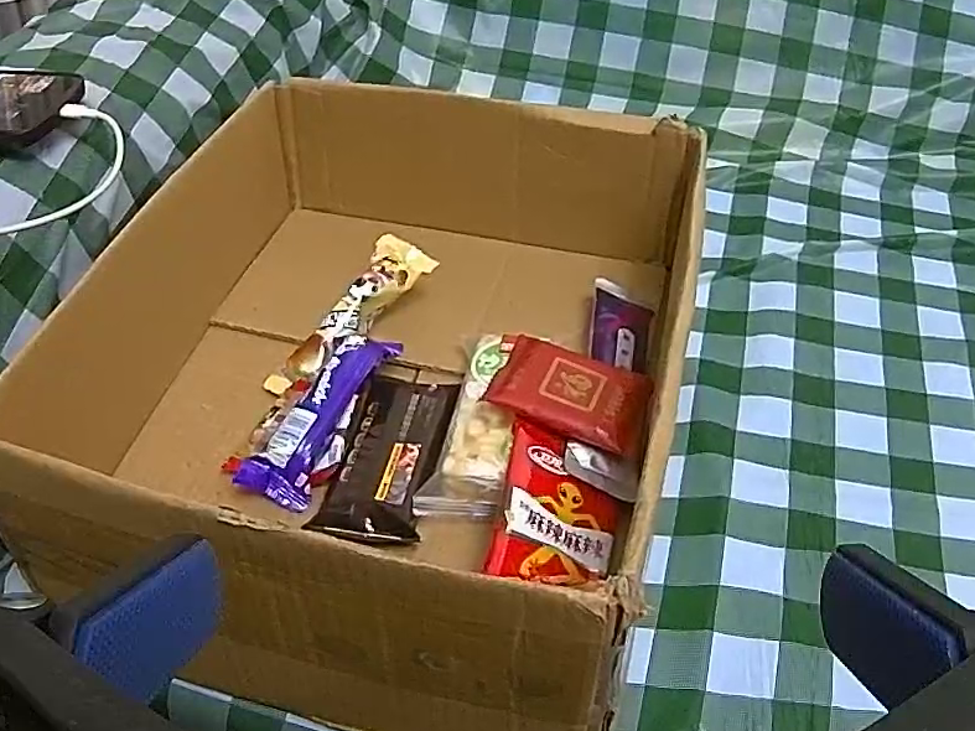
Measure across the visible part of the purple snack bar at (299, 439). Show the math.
Physical span ≈ 9.2 cm
Edge pixels: (266, 497), (358, 340)
Span in pixels = √((358 - 266)² + (497 - 340)²) = 182 px
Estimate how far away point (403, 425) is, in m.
0.46
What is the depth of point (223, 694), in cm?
38.5
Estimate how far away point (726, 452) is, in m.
0.50
